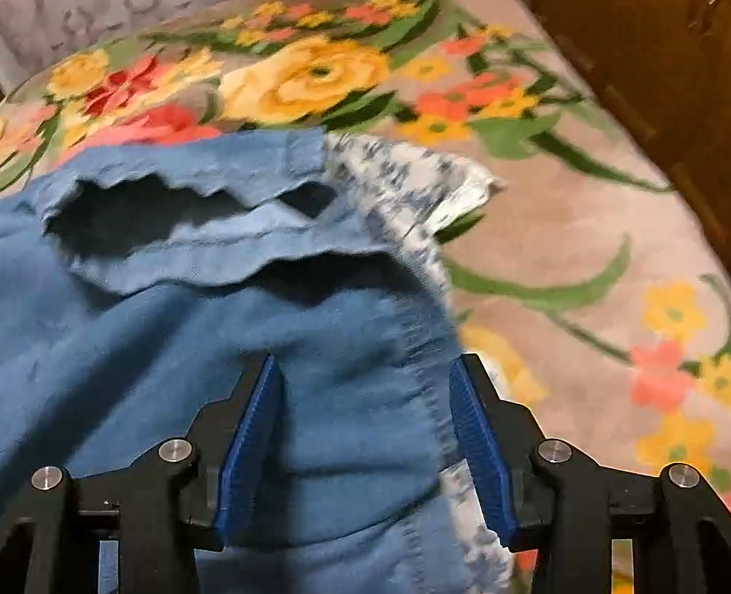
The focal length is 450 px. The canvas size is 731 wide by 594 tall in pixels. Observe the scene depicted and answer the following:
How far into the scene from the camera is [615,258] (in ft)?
1.63

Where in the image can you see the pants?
(148, 323)

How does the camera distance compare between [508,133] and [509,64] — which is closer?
[508,133]

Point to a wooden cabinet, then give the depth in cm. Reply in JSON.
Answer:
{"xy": [696, 30], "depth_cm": 69.8}

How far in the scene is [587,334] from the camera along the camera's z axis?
0.46 meters

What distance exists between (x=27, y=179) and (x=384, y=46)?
2.615 ft

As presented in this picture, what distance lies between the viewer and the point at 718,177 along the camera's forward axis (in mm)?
817

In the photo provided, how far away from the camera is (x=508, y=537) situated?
0.07 m

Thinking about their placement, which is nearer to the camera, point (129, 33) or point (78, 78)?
point (78, 78)

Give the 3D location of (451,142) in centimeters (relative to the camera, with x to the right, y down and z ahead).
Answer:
(12.7, -22.5, 63.3)

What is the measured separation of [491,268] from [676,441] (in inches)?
11.47

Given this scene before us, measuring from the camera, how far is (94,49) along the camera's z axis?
3.330ft

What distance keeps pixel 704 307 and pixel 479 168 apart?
0.35 meters

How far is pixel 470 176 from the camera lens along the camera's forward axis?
580mm

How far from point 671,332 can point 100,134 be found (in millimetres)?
1028

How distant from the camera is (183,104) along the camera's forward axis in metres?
0.79

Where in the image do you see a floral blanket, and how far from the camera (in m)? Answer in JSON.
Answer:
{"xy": [514, 220], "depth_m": 0.546}

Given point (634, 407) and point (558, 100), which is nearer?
point (634, 407)

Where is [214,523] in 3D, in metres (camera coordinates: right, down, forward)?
(-0.025, 0.038, 0.067)

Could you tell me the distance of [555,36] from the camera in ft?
4.60
